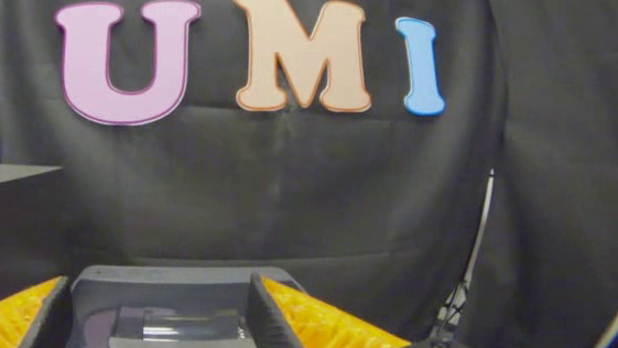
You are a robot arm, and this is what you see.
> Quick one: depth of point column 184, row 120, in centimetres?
I'd say 56.0cm.
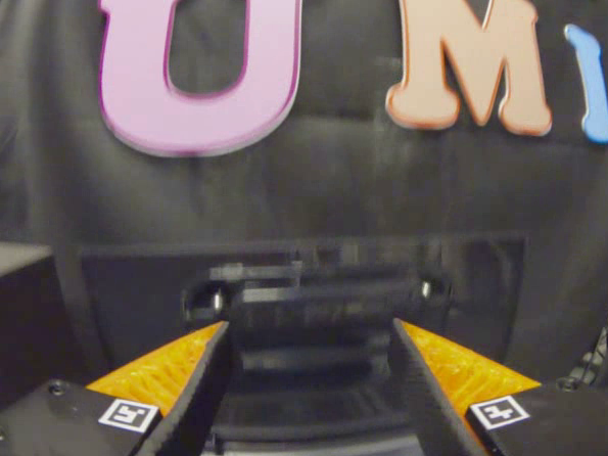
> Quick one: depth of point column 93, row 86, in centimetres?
I'd say 35.2cm.
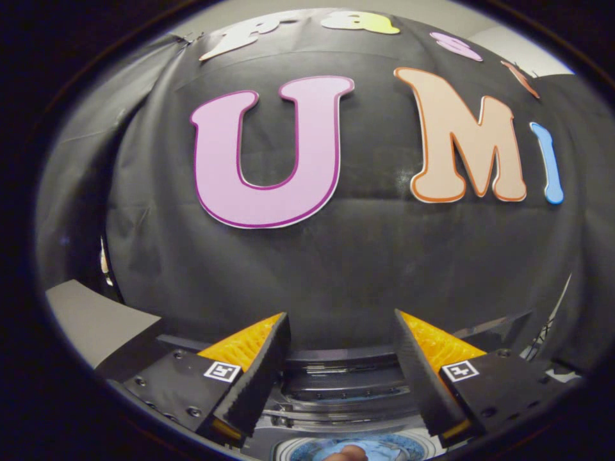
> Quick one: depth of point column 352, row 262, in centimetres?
I'd say 31.0cm.
